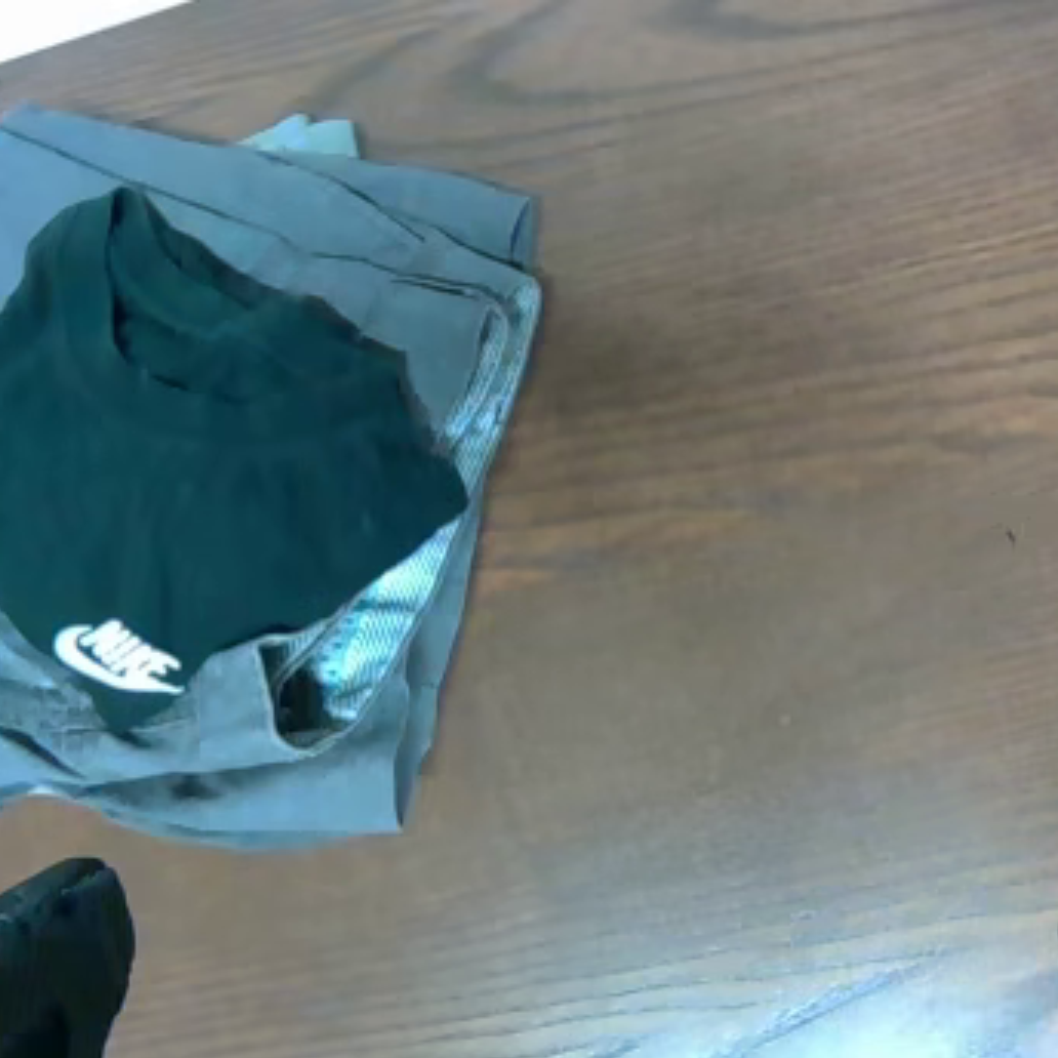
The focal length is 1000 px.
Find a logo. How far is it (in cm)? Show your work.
Location: (96, 650)
Opposite edges: (65, 631), (181, 688)
Span in pixels = √((181 - 65)² + (688 - 631)²) = 129 px
Real span ≈ 4.1 cm
Depth = focal length · real span / span in pixels = 1000 · 4.1 / 129 = 31.8 cm
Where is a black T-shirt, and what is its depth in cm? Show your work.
Location: (158, 465)
Opposite edges: (28, 634), (307, 298)
Span in pixels = √((307 - 28)² + (634 - 298)²) = 437 px
Real span ≈ 15.2 cm
Depth = focal length · real span / span in pixels = 1000 · 15.2 / 437 = 34.8 cm
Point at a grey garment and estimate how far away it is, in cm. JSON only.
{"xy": [379, 235], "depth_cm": 41.2}
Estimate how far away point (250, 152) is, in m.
0.428
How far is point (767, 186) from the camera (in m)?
0.451
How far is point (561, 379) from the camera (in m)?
0.441
